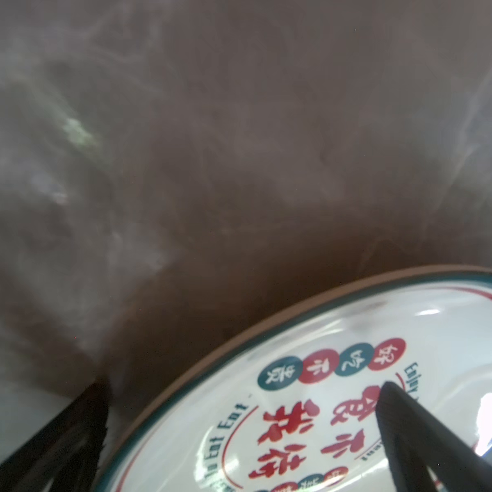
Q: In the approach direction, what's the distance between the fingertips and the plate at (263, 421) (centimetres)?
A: 0.7 centimetres
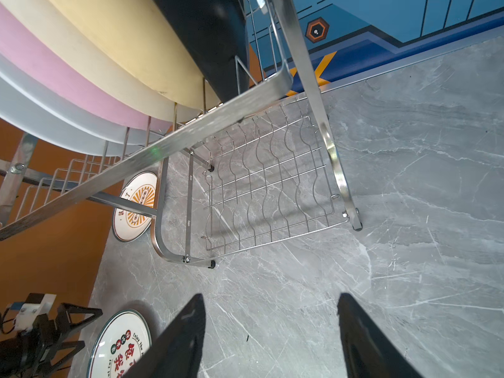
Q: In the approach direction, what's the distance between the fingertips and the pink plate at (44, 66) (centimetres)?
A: 5.6 centimetres
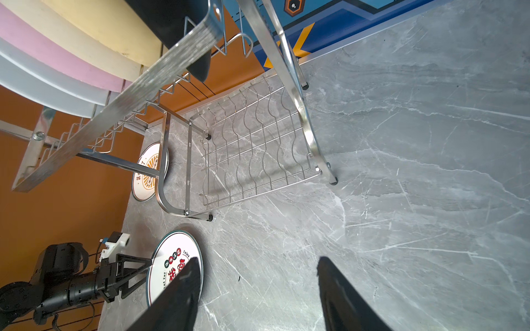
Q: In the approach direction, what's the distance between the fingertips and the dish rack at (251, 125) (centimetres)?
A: 42.7 centimetres
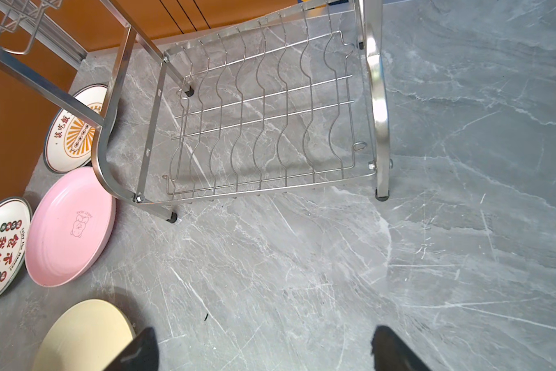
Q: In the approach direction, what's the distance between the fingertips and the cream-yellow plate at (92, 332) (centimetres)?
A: 22.1 centimetres
